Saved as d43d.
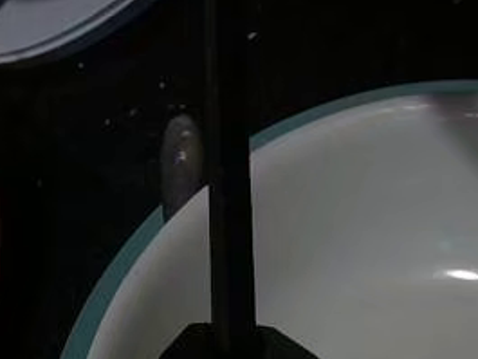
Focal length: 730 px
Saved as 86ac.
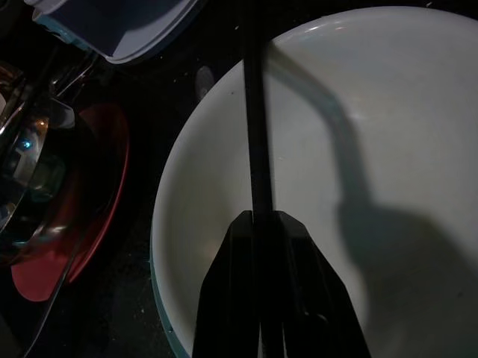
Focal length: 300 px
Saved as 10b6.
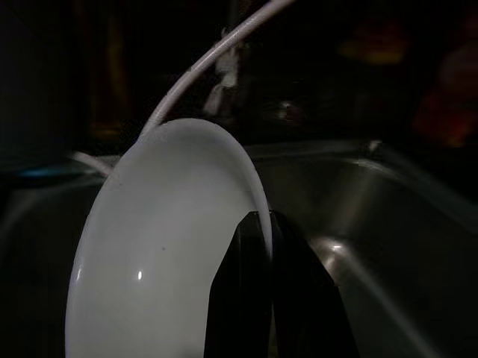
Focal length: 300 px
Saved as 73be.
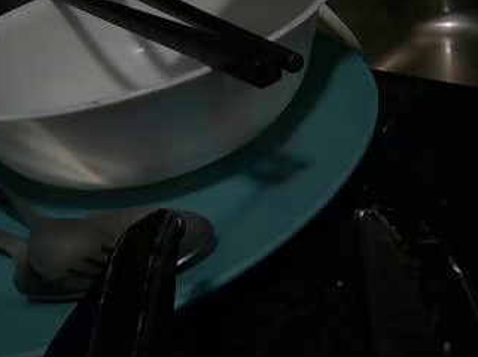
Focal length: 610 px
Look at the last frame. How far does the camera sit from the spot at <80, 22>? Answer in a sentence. The depth is 10.5 inches.
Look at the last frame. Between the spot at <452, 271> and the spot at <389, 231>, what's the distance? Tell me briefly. Around 0.6 inches, point to point.
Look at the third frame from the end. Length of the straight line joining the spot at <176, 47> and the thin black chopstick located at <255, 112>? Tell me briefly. Around 9.9 inches.
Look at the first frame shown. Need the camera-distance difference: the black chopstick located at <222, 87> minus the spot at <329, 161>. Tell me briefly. -3.1 inches, approximately.
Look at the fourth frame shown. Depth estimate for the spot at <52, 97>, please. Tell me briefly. Looks like 10.3 inches.
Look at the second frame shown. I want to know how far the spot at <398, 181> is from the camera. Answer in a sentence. I'd estimate 5.2 inches.
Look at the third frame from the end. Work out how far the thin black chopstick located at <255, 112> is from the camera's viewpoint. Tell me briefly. 4.1 inches.
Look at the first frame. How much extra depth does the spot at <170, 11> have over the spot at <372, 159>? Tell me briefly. by 7.0 inches
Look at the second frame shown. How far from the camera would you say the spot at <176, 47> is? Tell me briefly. Estimated at 12.6 inches.
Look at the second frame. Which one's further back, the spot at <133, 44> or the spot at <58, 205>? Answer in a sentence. My answer is the spot at <133, 44>.
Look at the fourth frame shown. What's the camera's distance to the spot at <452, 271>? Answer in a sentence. I'd say 3.3 inches.
